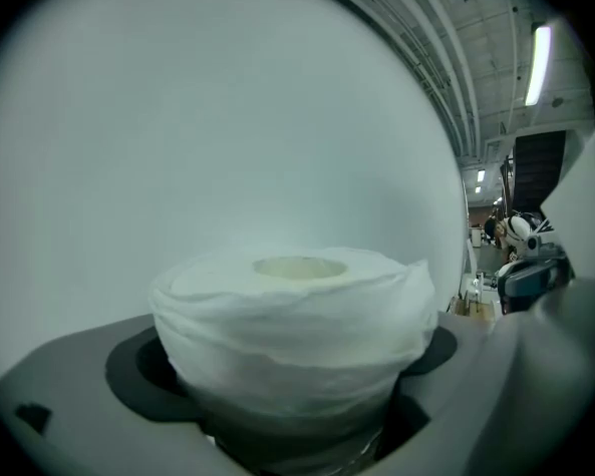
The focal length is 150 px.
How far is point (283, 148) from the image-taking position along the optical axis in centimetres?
10.8

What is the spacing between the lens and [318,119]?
0.407ft

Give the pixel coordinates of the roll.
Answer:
(292,321)

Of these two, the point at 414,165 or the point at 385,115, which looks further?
the point at 414,165

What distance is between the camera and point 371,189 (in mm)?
168

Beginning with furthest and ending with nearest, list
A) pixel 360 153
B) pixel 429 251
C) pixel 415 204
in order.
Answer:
pixel 429 251 > pixel 415 204 > pixel 360 153

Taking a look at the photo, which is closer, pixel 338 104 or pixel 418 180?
pixel 338 104

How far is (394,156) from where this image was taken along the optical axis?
211 mm

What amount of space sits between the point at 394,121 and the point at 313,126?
0.813ft

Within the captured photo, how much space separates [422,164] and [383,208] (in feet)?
0.99

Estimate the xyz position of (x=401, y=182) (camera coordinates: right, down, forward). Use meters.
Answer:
(0.178, -0.093, 0.221)

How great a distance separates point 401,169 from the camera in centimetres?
22.5

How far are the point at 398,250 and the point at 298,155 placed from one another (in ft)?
0.67

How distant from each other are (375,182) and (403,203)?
3.75 inches

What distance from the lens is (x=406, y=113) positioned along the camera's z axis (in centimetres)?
28.1

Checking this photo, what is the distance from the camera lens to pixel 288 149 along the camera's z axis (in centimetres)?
10.9

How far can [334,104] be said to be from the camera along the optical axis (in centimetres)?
13.7

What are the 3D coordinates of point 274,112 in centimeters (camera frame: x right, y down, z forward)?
(-1.8, -10.3, 10.1)
